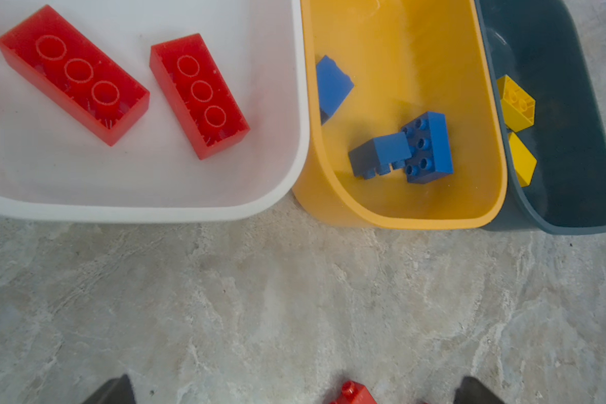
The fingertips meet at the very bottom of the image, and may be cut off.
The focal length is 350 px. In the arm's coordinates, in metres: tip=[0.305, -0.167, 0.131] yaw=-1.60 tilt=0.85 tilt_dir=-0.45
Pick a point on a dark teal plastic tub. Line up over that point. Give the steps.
Dark teal plastic tub: pixel (568, 202)
Spot straight below the gripper: (200, 352)
Error right in the picture ≈ 0.355 m
Error up in the picture ≈ 0.118 m
Picture right, in the arm's axes = (cos(yaw), sin(yaw)) = (cos(-1.60), sin(-1.60)) = (-0.029, -1.000)
Picture up, in the arm's axes = (-sin(yaw), cos(yaw)) = (1.000, -0.029)
Move = error right · picture right + error up · picture up = 0.355 · (-0.029, -1.000) + 0.118 · (1.000, -0.029) = (0.108, -0.358) m
New position = tip + move = (0.305, -0.167) + (0.108, -0.358) = (0.413, -0.525) m
Length of the move = √(0.108² + (-0.358)²) = 0.374 m
Lined up to begin with (within 0.02 m)? 0.374 ≥ 0.02, so no
